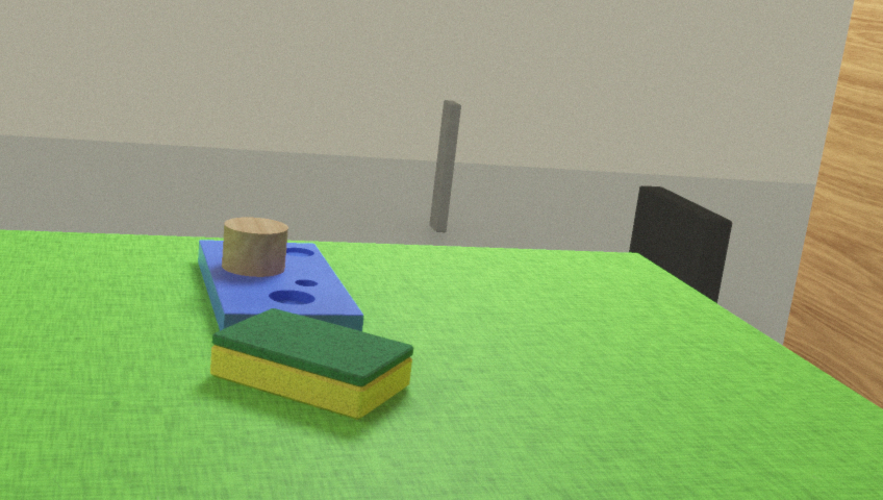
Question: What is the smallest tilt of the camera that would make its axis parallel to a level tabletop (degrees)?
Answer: 15

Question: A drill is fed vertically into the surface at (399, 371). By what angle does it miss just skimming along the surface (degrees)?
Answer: 4

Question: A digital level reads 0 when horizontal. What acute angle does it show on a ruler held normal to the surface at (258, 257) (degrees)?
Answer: 0

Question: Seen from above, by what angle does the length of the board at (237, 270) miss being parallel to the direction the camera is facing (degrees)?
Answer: 19

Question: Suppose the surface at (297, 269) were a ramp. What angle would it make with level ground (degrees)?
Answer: 0

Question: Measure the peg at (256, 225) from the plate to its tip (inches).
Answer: 1

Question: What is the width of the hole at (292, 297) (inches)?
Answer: 1

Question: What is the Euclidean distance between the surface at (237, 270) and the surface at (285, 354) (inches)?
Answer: 6

